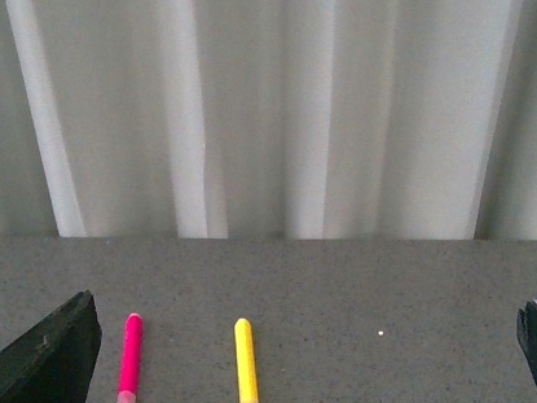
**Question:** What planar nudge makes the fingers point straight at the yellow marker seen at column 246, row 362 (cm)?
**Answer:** 2.0cm left; 28.6cm down

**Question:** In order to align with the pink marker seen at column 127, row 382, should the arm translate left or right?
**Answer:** Left

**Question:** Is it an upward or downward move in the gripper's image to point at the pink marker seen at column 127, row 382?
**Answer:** Down

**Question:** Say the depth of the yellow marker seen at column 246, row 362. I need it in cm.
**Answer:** About 45.5cm

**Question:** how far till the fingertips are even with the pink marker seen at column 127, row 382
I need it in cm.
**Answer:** About 22.3cm

